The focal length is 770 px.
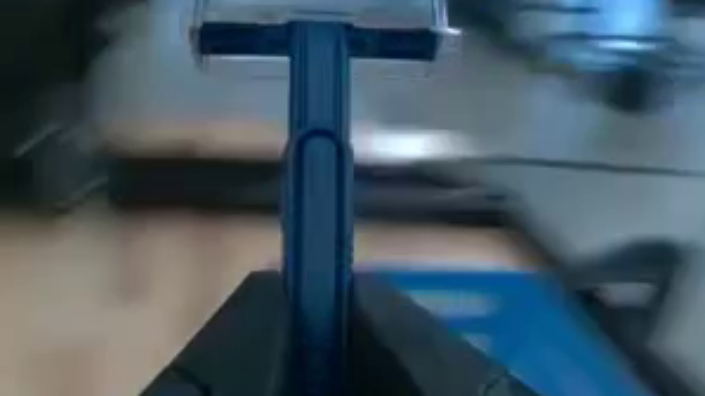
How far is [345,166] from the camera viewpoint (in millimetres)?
108

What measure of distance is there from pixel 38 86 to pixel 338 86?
40.2 cm

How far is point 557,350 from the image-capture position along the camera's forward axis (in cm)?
39.4

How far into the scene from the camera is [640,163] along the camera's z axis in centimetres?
338.5

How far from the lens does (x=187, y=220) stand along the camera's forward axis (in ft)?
1.673

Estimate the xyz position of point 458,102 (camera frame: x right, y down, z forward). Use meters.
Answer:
(0.482, -0.448, 3.655)

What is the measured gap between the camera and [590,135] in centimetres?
357.4

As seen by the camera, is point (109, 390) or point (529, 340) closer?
point (109, 390)

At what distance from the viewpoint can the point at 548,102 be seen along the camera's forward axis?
3.906 m

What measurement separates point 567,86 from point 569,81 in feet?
0.353

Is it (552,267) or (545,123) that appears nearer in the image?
(552,267)

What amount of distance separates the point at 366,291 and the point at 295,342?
0.011 meters

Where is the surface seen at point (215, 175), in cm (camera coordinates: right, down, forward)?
(-9.9, -1.6, 54.4)

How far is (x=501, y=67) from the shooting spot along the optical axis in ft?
14.214

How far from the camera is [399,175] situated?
61.5 centimetres

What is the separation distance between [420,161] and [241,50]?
534 millimetres

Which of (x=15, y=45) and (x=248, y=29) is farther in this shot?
(x=15, y=45)

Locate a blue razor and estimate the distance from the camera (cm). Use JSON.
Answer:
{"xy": [312, 144], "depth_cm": 10.8}
